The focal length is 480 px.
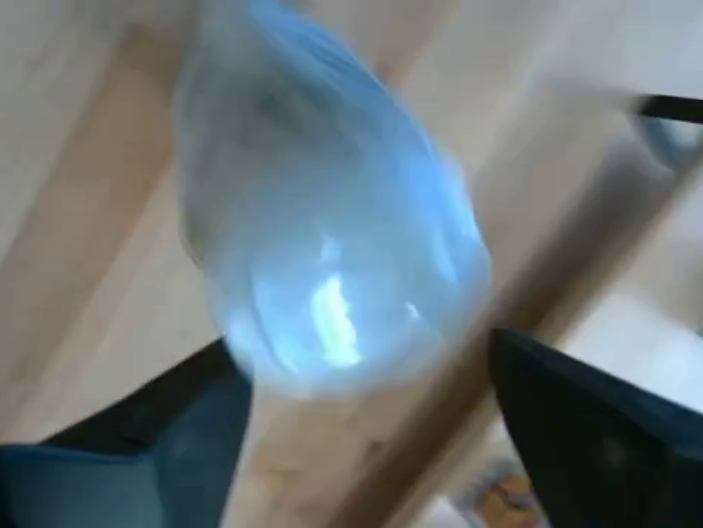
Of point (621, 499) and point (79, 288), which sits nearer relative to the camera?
point (621, 499)

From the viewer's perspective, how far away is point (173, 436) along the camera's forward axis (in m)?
0.063

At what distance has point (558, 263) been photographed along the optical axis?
0.855ft

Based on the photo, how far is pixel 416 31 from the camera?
0.172 m

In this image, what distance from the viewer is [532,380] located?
88mm

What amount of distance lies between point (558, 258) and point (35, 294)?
9.54 inches

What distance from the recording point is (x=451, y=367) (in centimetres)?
26.3

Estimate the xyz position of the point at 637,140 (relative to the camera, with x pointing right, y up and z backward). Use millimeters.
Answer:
(144, 62, -244)

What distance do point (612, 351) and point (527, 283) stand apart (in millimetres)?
51

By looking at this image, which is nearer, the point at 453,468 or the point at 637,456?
the point at 637,456

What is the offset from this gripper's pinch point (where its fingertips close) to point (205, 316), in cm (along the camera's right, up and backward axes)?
(-6.4, -0.2, -7.7)

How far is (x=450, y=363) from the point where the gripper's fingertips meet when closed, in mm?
162

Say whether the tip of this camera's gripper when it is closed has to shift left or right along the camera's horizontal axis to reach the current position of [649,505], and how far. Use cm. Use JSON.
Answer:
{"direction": "right", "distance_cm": 3.2}

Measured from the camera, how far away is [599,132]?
0.758 feet

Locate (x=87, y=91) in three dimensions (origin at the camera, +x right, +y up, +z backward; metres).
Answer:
(-0.079, 0.052, -0.137)

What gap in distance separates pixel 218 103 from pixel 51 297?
0.089 metres

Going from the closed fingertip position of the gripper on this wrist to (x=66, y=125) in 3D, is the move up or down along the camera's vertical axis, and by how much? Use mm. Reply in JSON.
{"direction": "up", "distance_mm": 61}

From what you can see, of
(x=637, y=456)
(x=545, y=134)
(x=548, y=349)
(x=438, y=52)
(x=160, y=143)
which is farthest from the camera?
(x=545, y=134)

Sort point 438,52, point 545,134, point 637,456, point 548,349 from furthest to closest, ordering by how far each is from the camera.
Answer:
point 545,134 > point 438,52 > point 548,349 > point 637,456

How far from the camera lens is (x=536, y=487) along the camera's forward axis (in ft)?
0.286

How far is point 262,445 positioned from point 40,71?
0.595ft

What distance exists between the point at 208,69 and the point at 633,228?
187mm

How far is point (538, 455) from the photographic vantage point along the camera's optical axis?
0.087m

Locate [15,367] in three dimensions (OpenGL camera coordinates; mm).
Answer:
(-121, -37, -163)

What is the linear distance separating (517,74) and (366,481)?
0.229 m

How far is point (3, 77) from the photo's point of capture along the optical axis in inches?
5.01
